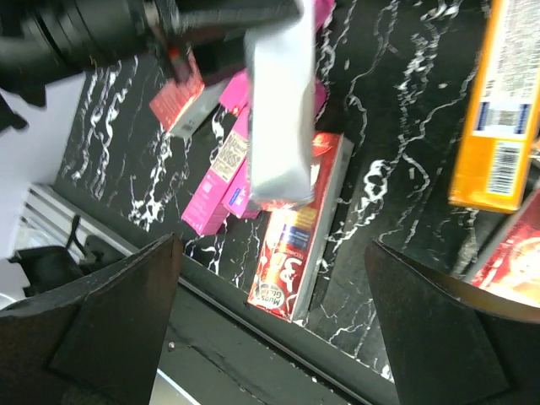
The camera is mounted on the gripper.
Does aligning the hand with the pink box seen at (205, 214) involve moving right?
Answer:
Nope
Along the approach direction, how far must the gripper still advance to reach the pink box seen at (205, 214)? A rough figure will do.
Answer:
Roughly 0.17 meters
